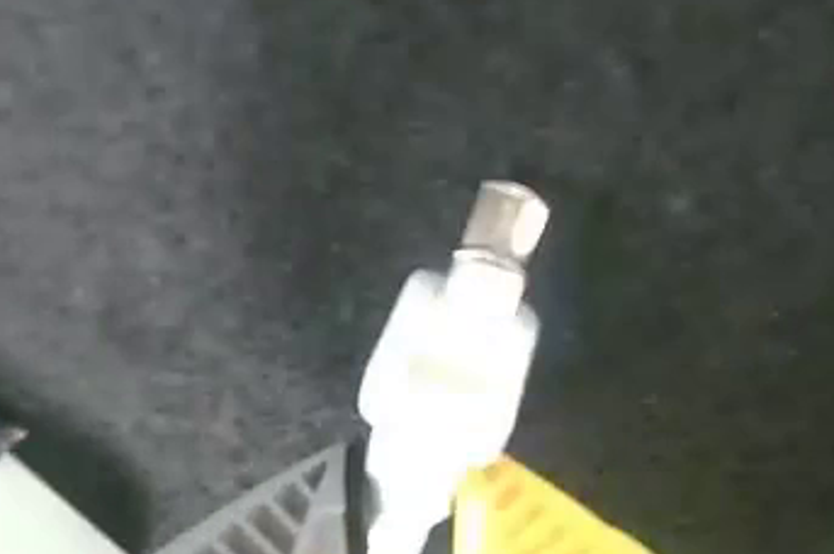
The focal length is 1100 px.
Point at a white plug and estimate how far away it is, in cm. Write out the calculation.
Position in the image: (448, 370)
Opposite edges: (364, 371), (514, 420)
Size in the image = √((514 − 364)² + (420 − 371)²) = 158 px
Actual size ≈ 1.6 cm
Depth = focal length × actual size ÷ size in the image = 1100 × 1.6 ÷ 158 = 11.1 cm
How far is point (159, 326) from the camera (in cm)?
11.9
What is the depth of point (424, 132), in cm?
10.6
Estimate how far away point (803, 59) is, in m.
0.102
